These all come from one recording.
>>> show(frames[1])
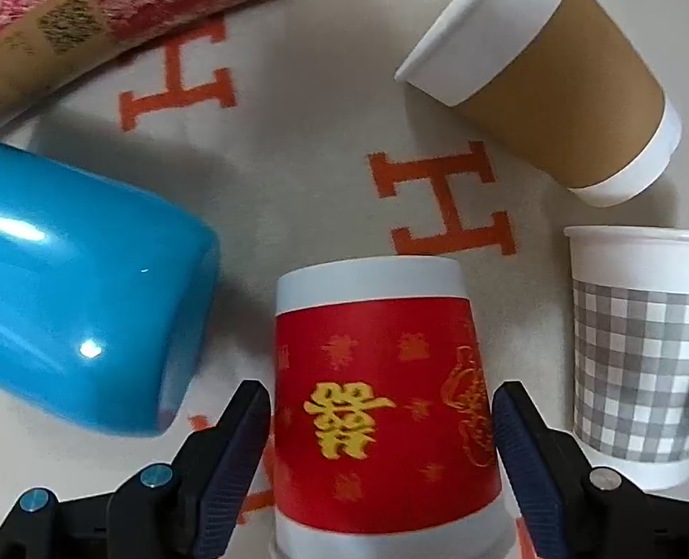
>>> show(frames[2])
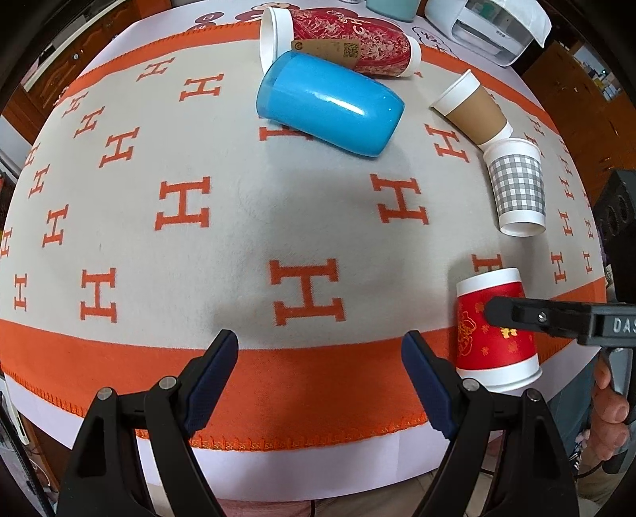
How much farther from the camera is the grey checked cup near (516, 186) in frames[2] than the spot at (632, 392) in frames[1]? 0.05 m
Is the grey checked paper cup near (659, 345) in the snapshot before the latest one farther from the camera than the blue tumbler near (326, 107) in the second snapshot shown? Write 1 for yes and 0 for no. 0
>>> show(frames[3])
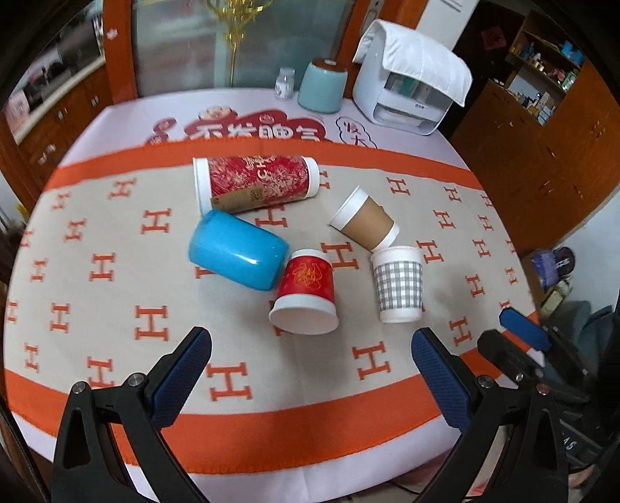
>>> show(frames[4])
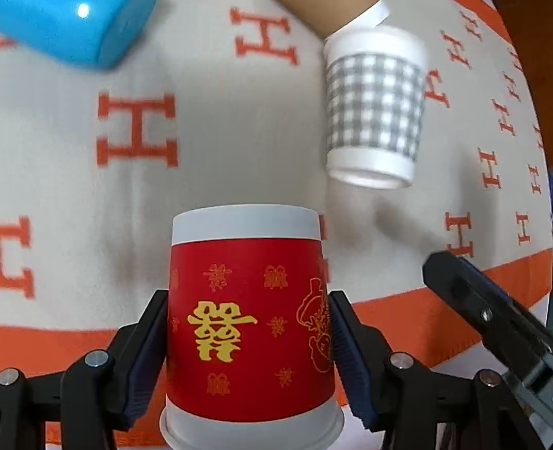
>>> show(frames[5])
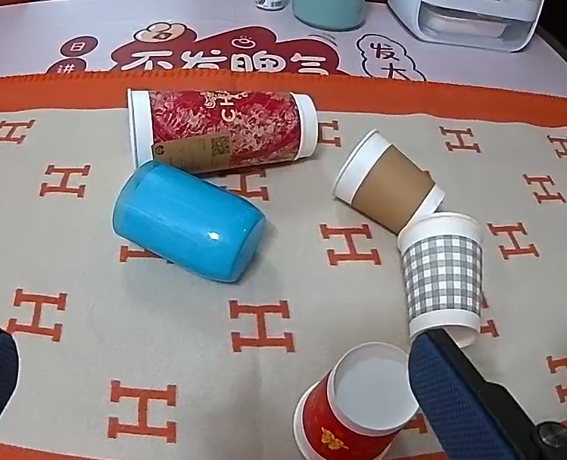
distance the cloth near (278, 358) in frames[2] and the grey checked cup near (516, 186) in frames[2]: 0.26 m
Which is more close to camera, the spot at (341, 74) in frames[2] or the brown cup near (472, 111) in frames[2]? The spot at (341, 74) in frames[2]
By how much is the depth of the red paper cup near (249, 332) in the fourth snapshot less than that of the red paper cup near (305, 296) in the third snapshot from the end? 0.15 m
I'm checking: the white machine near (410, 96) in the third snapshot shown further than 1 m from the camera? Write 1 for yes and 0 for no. 0
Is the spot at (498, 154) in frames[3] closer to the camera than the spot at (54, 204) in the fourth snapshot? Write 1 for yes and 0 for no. 0
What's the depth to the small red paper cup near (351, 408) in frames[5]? 0.24 m
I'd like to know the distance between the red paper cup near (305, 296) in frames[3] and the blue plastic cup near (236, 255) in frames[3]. 0.09 m
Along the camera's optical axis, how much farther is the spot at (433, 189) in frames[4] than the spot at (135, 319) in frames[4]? 0.10 m
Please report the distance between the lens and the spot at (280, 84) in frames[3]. 0.49 m
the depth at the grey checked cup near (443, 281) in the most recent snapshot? 0.32 m
